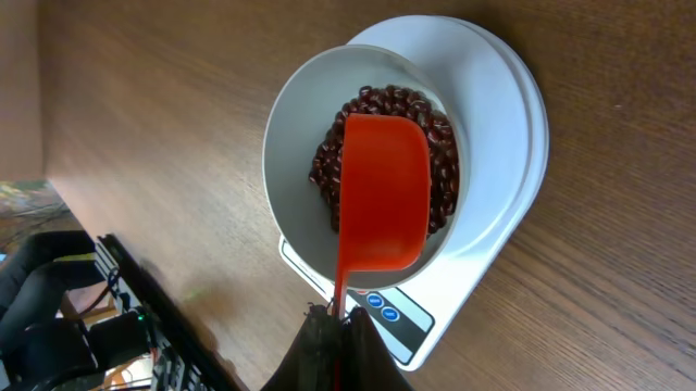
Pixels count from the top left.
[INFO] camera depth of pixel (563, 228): 19.6 centimeters
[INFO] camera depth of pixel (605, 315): 18.9 centimeters
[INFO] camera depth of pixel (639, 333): 18.1 centimeters
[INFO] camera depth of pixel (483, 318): 23.0 centimeters
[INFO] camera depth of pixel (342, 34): 26.6 centimeters
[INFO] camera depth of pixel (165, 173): 45.7 centimeters
